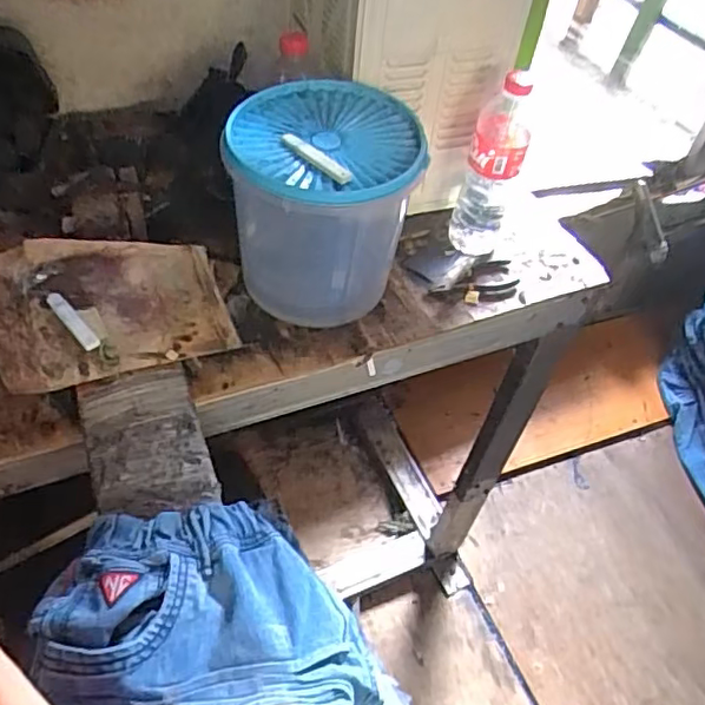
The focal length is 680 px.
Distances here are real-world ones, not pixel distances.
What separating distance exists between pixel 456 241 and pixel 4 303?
0.52 meters

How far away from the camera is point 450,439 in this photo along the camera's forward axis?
164.9 cm

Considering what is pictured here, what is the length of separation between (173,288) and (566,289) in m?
0.47

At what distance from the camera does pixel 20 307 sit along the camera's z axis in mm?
639

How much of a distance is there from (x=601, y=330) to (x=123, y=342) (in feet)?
5.12

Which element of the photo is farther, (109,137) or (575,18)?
(575,18)

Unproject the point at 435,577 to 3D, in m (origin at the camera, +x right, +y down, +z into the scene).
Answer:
(0.175, 0.473, 1.429)

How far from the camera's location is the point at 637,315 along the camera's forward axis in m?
1.99

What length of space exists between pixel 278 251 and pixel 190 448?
25.2cm

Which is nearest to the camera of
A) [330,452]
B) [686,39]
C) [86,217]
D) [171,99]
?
[86,217]

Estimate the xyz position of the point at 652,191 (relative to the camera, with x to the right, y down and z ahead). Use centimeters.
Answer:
(79.3, -42.5, 179.2)

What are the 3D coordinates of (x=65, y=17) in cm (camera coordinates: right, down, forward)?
(-36.8, -43.0, 87.0)

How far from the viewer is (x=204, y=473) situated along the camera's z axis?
56.6 cm

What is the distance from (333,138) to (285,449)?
98.3cm

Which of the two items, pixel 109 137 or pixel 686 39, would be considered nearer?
pixel 109 137

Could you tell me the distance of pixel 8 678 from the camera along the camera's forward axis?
1.046ft

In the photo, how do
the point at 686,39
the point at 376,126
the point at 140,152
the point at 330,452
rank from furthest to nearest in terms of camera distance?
the point at 686,39, the point at 330,452, the point at 140,152, the point at 376,126

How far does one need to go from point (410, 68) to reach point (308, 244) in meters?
0.22

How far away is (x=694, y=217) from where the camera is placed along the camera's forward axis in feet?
6.22

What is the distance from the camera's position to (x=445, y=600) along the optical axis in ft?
4.62

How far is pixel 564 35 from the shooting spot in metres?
2.03

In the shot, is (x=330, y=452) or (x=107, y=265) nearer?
(x=107, y=265)

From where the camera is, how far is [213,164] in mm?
833
